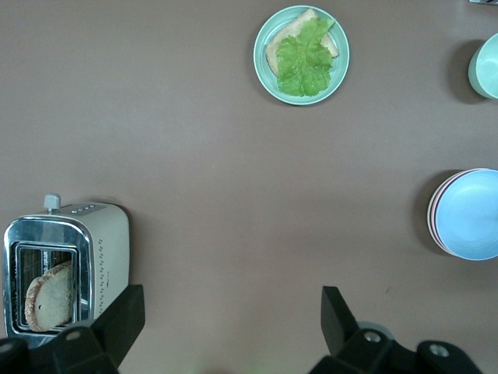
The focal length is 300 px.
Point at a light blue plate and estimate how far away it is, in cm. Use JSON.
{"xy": [468, 206], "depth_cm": 67.4}
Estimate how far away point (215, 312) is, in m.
0.71
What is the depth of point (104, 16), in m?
0.64
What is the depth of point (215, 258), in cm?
69.3
